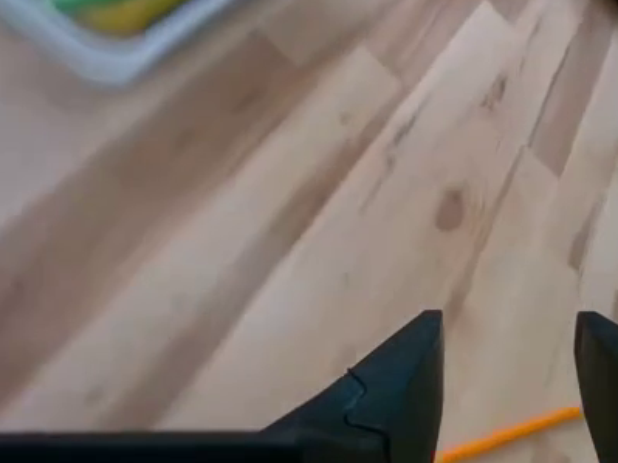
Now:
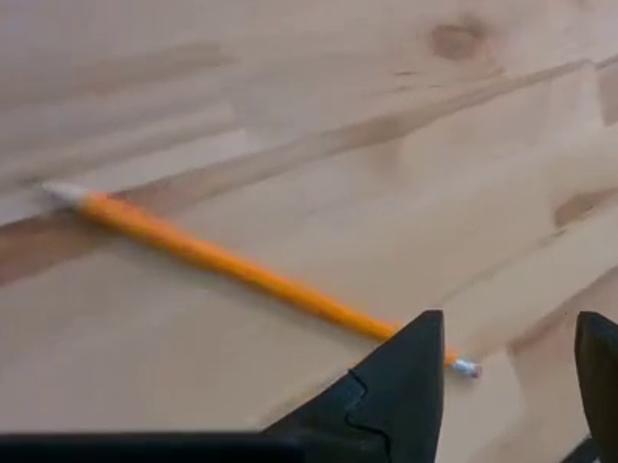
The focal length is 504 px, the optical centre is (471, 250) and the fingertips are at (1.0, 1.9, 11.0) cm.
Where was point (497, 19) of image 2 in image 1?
[463, 174]
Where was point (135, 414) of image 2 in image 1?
out of view
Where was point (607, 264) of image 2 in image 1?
out of view
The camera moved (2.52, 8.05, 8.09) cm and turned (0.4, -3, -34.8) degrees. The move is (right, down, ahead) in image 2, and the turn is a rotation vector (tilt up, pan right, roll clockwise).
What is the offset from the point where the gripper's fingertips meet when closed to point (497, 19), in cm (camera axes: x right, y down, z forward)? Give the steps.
Match in image 1: (463, 174)
Lens distortion: small
Without the rotation = (463, 174) rotated by (-0.4, 3, 34.8) degrees = (532, 194)
Parallax in y = 194 − 19 = 175 px
Pixels from centre = 194 − 250 = -56 px
Depth = (focal length × move down − pixels from centre × move ahead) ÷ parallax = (504 × 8.05 − (-56) × 8.09) ÷ 175 = (4057.2 − (-453.04)) ÷ 175 = 4510.24 ÷ 175 = 25.8 cm
Right of the camera = (x − centre x) × depth ÷ focal length = (497 − 471) × 25.8 ÷ 504 = 1.3 cm
Down from the camera = (y − centre y) × depth ÷ focal length = (19 − 250) × 25.8 ÷ 504 = -11.8 cm
Offset = (right, down, depth) − fingertips = (1.3, -11.8, 25.8) − (1.0, 1.9, 11.0) = (0.3, -13.7, 14.8) cm
Between the fingers? no
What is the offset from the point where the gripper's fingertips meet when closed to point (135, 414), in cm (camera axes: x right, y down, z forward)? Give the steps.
Match in image 1: out of view, so can't triangulate
Depth by eye ≈ 16.7 cm
Right of the camera ≈ -11.3 cm
Down from the camera ≈ 5.5 cm
Offset = (right, down, depth) − fingertips = (-11.3, 5.5, 16.7) − (1.0, 1.9, 11.0) = (-12.3, 3.6, 5.7) cm
Between the fingers? no
